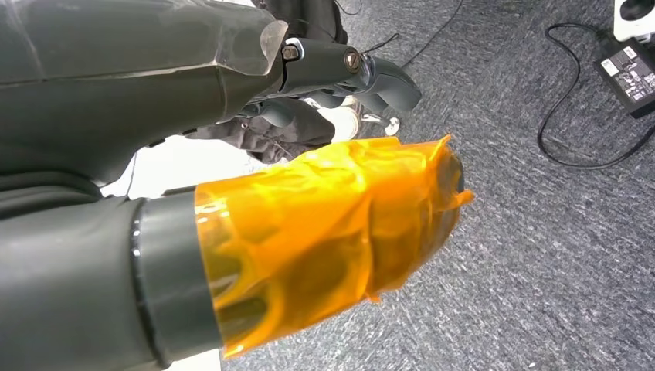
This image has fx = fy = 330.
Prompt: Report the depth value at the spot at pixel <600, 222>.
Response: approximately 45.1 cm

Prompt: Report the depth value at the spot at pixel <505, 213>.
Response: approximately 55.8 cm

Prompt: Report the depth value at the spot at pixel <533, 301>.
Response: approximately 49.1 cm

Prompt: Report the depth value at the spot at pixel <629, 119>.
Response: approximately 45.3 cm

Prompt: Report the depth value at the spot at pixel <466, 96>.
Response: approximately 67.6 cm

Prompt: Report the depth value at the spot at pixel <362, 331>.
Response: approximately 74.4 cm

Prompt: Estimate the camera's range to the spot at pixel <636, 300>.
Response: approximately 40.5 cm

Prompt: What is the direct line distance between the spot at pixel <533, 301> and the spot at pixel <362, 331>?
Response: approximately 37.5 cm

